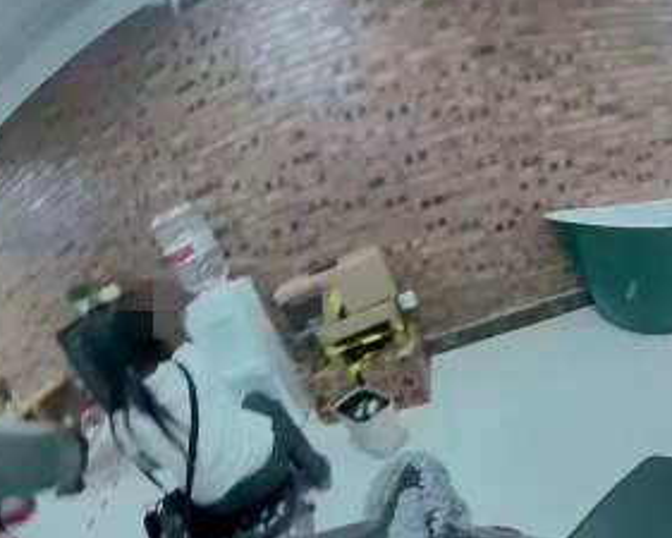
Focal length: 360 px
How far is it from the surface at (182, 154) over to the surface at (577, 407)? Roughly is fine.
Roughly 7 feet
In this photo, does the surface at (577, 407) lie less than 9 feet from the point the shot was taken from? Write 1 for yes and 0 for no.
1
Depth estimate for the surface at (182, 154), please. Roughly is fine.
Roughly 7 feet
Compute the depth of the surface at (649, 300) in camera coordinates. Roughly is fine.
Roughly 4 feet
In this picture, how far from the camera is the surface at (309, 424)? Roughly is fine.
Roughly 6 feet
